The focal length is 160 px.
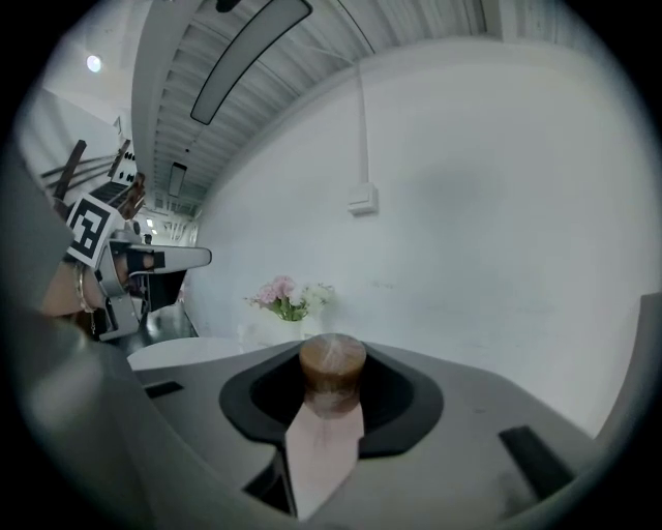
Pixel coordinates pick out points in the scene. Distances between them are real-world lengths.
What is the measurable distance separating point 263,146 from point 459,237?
153.5cm

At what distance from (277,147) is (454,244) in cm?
120.7

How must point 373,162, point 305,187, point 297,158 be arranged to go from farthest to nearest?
1. point 297,158
2. point 305,187
3. point 373,162

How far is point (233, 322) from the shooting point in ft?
3.229

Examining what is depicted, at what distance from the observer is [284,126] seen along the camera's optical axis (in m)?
0.957

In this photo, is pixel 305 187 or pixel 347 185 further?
pixel 305 187

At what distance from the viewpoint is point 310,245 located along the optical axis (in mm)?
616

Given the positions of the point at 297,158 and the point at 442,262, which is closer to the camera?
the point at 442,262

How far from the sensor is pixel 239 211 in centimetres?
113.5

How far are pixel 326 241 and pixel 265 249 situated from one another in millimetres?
416

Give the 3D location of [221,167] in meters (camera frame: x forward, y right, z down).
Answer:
(2.008, -1.787, -1.548)

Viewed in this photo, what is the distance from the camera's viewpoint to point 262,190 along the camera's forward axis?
0.945 metres

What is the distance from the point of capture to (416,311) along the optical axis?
0.373m

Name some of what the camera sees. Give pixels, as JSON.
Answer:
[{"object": "small bottle", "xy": [331, 384]}]

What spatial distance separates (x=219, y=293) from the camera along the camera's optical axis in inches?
47.17

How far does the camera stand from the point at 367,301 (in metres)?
0.455

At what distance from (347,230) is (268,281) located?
0.488m

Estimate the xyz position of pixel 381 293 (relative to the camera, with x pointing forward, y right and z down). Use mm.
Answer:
(434, 145, 92)
